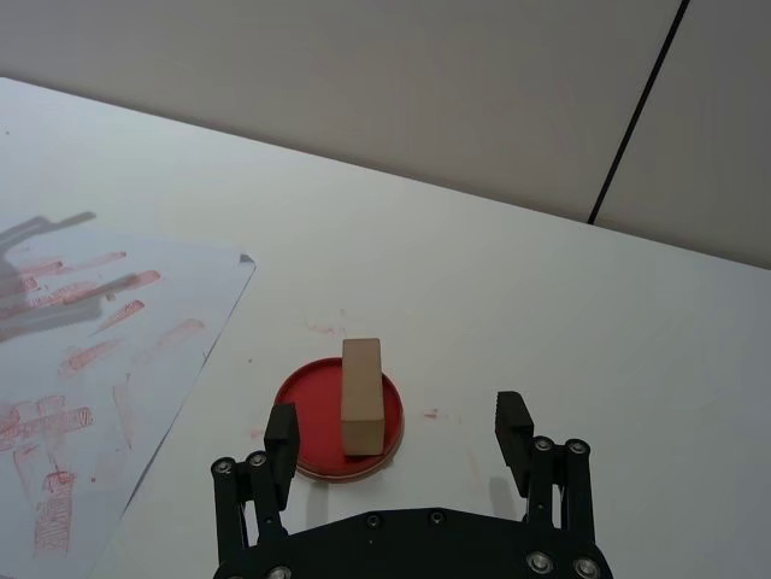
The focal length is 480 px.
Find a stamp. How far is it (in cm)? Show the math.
Pixel: (362, 392)
Endpoints: (362, 338), (362, 455)
Size in the image = 455 - 338 = 117 px
Real size ≈ 5.6 cm
Distance = focal length × real size / size in the image = 480 × 5.6 / 117 = 23.0 cm
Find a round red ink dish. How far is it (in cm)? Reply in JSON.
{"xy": [316, 385], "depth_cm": 25.9}
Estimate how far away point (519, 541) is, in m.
0.103
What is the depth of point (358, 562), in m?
0.100
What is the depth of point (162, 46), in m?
0.440
